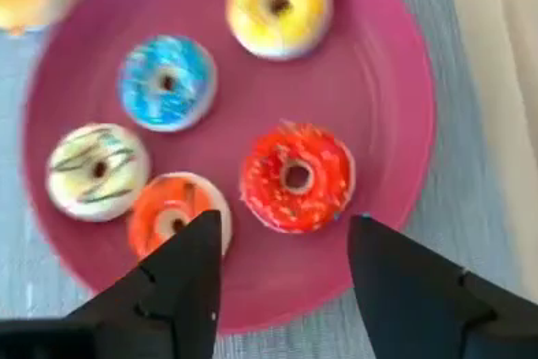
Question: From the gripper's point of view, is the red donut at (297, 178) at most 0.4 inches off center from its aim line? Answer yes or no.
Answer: no

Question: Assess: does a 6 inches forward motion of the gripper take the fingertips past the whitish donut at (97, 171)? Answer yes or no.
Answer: yes

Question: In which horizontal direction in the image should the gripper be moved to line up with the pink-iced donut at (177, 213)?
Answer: left

